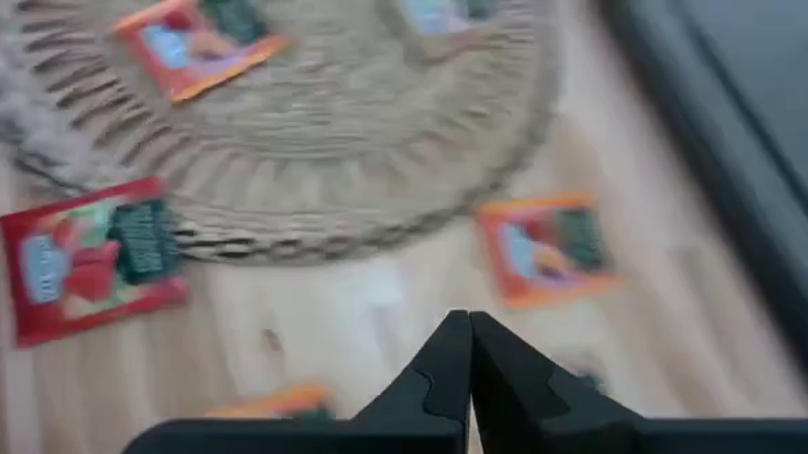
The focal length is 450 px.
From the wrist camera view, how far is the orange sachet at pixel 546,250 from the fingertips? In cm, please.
18.0

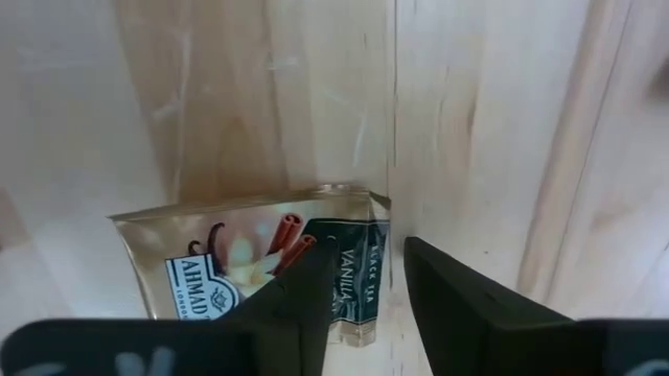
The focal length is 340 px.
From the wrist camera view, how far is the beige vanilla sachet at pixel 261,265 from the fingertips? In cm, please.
3.8

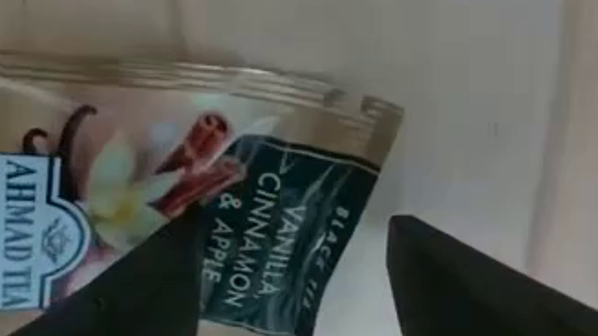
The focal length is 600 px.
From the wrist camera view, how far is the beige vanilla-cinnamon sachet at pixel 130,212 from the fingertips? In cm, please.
3.2

